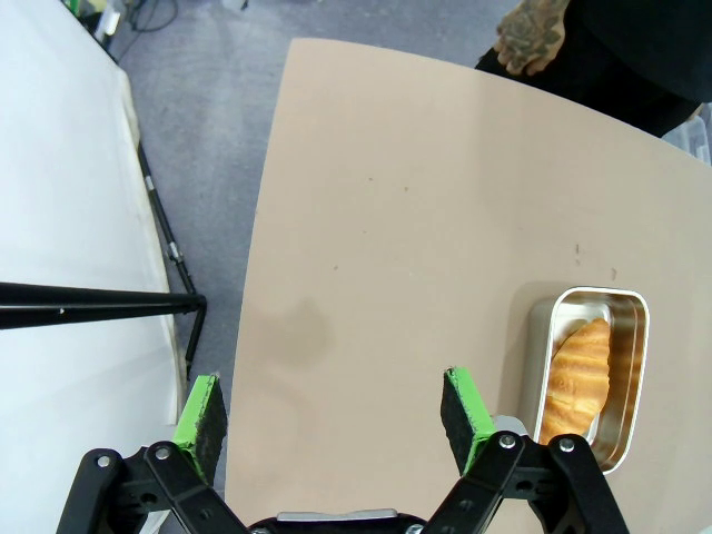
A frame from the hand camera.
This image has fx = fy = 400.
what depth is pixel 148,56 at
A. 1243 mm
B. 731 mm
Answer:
A. 1243 mm
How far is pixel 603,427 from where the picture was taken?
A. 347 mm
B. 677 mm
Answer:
A. 347 mm
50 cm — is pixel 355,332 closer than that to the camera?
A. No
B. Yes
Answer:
B. Yes
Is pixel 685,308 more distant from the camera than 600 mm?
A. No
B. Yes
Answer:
A. No
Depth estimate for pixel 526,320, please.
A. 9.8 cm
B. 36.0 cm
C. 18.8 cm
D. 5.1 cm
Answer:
B. 36.0 cm
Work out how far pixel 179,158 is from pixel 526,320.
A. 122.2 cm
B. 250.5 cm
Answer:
A. 122.2 cm
